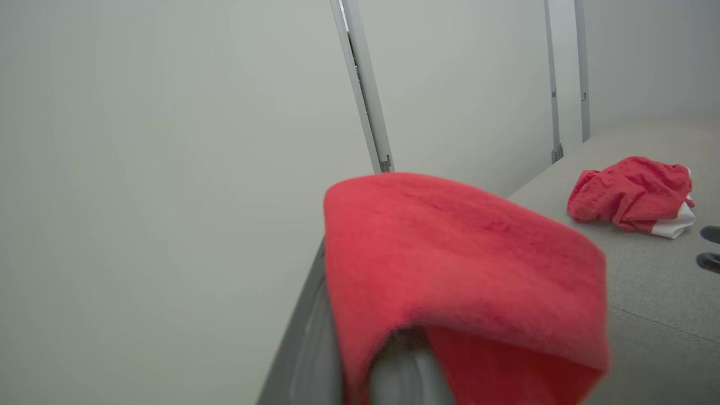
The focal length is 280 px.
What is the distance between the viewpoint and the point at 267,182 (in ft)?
2.033

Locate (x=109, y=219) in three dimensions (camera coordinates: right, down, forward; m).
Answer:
(-0.442, 0.046, 0.466)

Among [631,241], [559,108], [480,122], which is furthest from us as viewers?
[559,108]

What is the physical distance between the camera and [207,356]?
22.91 inches

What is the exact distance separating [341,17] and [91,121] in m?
0.563

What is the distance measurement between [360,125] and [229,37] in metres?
0.356

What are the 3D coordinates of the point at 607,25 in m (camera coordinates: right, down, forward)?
(0.983, -0.670, 1.038)

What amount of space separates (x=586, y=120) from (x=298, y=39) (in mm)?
1404

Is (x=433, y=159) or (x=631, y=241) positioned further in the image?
(x=433, y=159)

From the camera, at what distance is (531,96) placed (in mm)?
1244

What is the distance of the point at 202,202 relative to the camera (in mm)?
550

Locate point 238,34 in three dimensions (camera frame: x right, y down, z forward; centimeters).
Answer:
(-24.8, -32.5, 55.1)

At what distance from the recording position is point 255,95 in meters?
0.584

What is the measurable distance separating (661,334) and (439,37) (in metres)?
0.879

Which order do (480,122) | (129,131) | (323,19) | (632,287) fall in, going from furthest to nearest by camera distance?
1. (480,122)
2. (323,19)
3. (129,131)
4. (632,287)

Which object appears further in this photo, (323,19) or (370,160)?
(370,160)

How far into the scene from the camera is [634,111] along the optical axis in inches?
42.70

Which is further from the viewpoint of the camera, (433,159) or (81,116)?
(433,159)

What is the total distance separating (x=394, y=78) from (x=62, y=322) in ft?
2.931

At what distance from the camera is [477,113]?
1.027 m

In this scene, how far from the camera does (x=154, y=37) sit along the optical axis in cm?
47.4

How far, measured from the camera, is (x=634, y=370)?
31.6 cm

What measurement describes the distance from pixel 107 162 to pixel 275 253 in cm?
36.2
